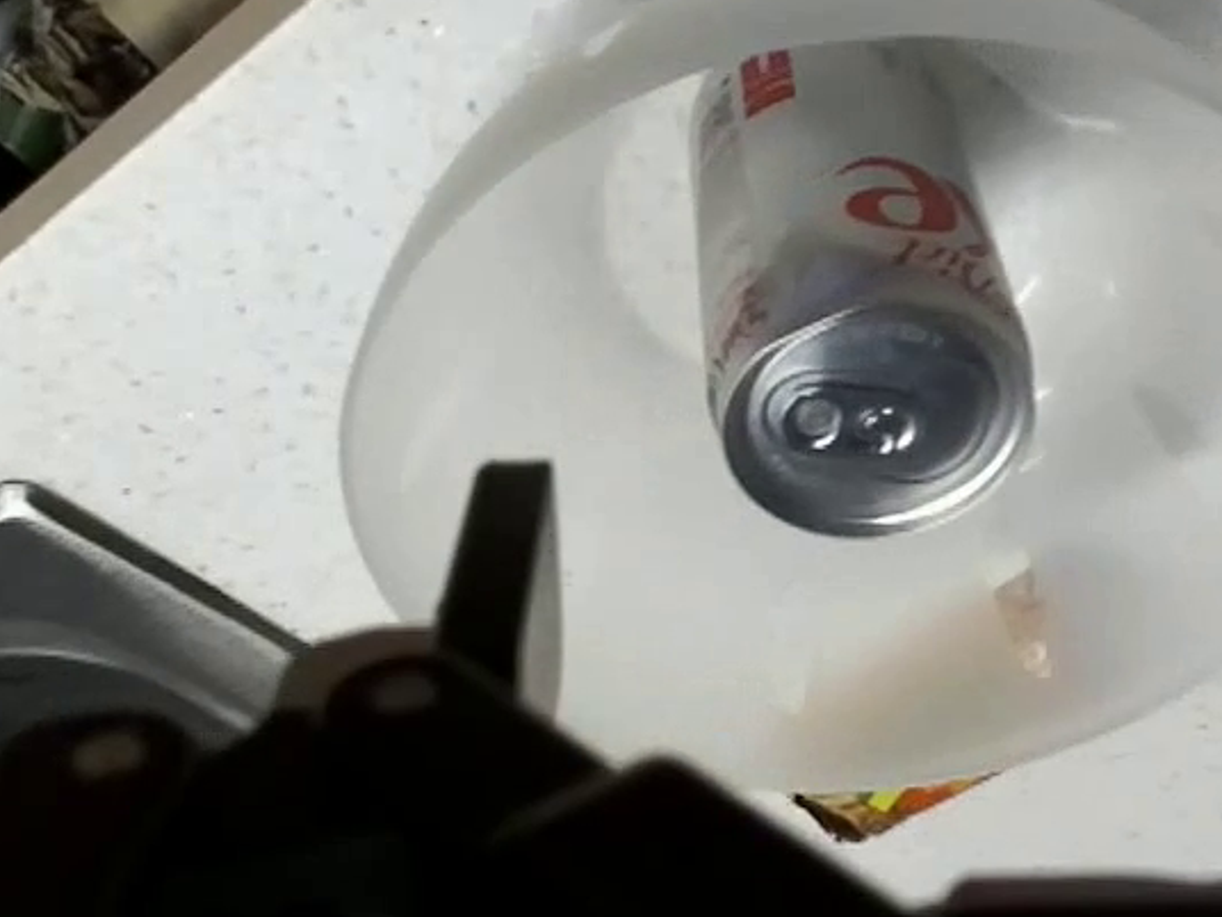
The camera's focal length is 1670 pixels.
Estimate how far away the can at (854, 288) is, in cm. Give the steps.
Actual size ≈ 5.3 cm
Opposite edges: (700, 314), (1001, 264)
Size in the image = √((1001 - 700)² + (314 - 264)²) = 305 px
Distance = focal length · actual size / size in the image = 1670 · 5.3 / 305 = 29.0 cm
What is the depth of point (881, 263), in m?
0.275
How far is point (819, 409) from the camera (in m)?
0.281
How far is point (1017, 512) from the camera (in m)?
0.406
